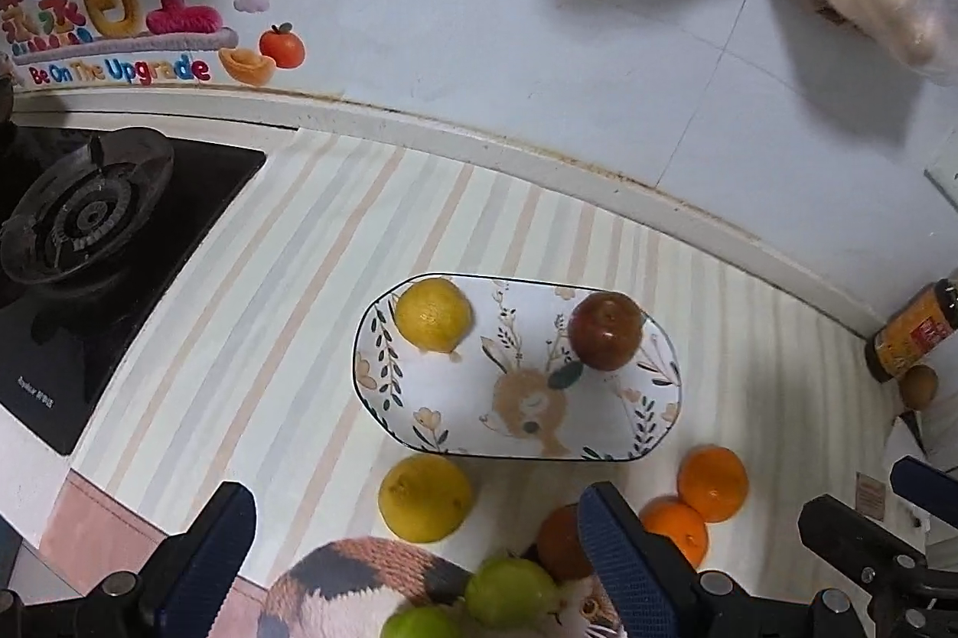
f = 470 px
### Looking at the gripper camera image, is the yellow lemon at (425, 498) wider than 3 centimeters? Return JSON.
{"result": true}

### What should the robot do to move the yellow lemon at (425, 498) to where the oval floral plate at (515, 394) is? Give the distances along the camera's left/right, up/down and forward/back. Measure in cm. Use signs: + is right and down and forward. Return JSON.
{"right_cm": 7.5, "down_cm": -5.8, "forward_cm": 9.0}

